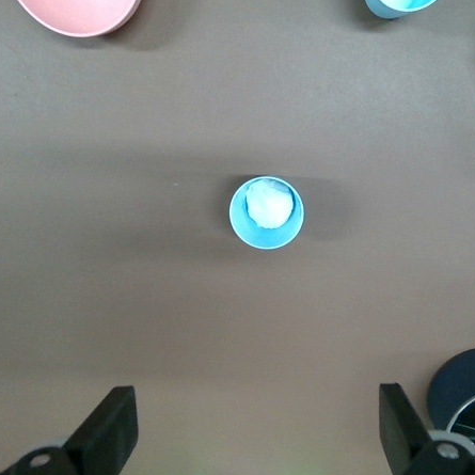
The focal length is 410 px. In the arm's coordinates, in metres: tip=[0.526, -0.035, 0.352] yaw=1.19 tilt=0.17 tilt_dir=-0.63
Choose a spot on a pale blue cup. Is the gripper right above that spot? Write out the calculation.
Pale blue cup: at (260, 238)
Spot straight below the gripper: (286, 208)
Offset right in the image ≈ -0.030 m
Offset up in the image ≈ -0.031 m
Image right, in the arm's axes = (cos(yaw), sin(yaw)) = (cos(1.19), sin(1.19)) = (0.372, 0.928)
Image up, in the arm's axes = (-sin(yaw), cos(yaw)) = (-0.928, 0.372)
Move = offset right × image right + offset up × image up = -0.030 × (0.372, 0.928) + (-0.031) × (-0.928, 0.372) = (0.018, -0.039) m
Goal = tip + move = (0.526, -0.035) + (0.018, -0.039) = (0.544, -0.074) m
Length of the move = √(0.018² + (-0.039)²) = 0.043 m
Lined up (within 0.02 m)? 0.043 ≥ 0.02, so no
